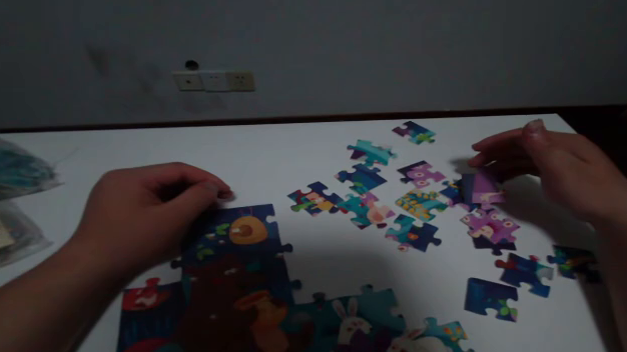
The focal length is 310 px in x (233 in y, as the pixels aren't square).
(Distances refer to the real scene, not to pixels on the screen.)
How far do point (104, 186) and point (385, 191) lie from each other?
25.6cm

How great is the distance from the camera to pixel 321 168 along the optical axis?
1.207ft

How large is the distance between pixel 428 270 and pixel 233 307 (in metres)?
0.18

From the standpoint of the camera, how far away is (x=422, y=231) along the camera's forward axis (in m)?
0.30

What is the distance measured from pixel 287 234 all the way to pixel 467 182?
8.31 inches

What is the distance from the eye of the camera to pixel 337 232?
301mm

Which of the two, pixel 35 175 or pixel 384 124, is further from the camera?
pixel 384 124

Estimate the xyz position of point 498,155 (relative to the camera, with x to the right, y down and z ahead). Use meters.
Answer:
(0.203, -0.029, 0.332)

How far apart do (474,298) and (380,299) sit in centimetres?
8.7

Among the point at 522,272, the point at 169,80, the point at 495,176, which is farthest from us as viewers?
the point at 169,80

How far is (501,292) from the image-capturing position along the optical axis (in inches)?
9.93

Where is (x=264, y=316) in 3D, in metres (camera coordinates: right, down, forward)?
(-0.040, 0.153, 0.236)

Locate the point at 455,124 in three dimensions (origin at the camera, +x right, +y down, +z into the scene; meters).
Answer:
(0.207, -0.097, 0.457)

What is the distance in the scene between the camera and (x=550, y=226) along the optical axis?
0.30m

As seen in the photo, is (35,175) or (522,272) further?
(35,175)

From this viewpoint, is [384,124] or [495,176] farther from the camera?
[384,124]

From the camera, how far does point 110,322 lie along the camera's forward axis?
0.770ft

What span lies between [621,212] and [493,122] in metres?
0.30

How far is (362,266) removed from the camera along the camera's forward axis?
27.2 cm

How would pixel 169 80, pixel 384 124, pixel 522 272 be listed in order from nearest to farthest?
pixel 522 272
pixel 384 124
pixel 169 80

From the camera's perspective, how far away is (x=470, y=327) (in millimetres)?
227

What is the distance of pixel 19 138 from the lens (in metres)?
0.40

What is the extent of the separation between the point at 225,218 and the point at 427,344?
0.778 feet
